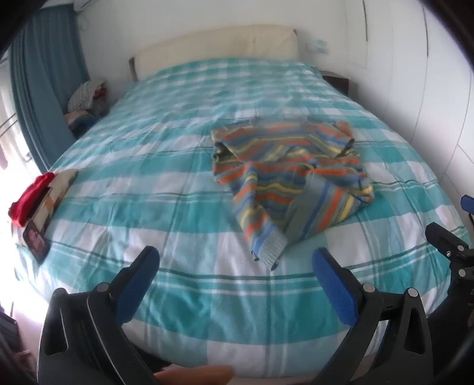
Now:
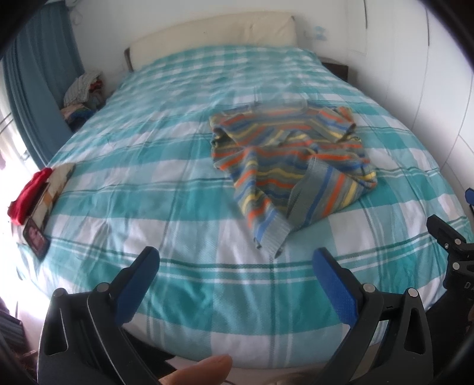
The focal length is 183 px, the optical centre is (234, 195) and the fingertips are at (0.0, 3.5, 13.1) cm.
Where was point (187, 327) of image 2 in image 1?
[183, 335]
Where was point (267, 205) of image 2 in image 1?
[265, 219]
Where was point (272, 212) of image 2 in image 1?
[270, 226]
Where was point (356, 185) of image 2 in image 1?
[353, 200]
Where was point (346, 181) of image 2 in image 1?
[343, 196]
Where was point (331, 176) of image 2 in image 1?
[329, 191]
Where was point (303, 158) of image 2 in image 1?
[301, 173]
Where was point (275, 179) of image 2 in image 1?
[274, 194]
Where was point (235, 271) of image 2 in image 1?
[233, 282]
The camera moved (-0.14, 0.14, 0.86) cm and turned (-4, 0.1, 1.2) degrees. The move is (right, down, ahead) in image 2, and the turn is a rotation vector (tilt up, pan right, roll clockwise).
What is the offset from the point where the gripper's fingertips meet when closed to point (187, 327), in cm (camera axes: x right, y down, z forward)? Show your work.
Match in image 1: (183, 335)
Lens distortion: too large to triangulate
Estimated depth ≈ 17.9 cm
Right of the camera ≈ -6.0 cm
Down from the camera ≈ 16.5 cm
From the fingertips = (right, down, depth) − fingertips = (-6.0, 16.5, 17.9) − (0.0, 3.5, 13.1) = (-6.0, 13.0, 4.8) cm
If I closed now, would that point be between the fingertips? no
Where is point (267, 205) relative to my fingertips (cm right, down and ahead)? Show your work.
Match in image 1: (265, 219)
Lens distortion: small
With the camera's turn undone = (265, 219) rotated by (4, -0.1, -1.2) degrees = (265, 205)
Disparity in x = 265 − 267 = -2 px, too small to triangulate
Estimated depth ≈ 23.8 cm
Right of the camera = (x − centre x) × depth ÷ focal length = (267 − 234) × 23.8 ÷ 183 = 4.3 cm
Down from the camera = (y − centre y) × depth ÷ focal length = (205 − 195) × 23.8 ÷ 183 = 1.3 cm
From the fingertips = (right, down, depth) − fingertips = (4.3, 1.3, 23.8) − (0.0, 3.5, 13.1) = (4.3, -2.2, 10.7) cm
If I closed now, would that point be between the fingertips? no
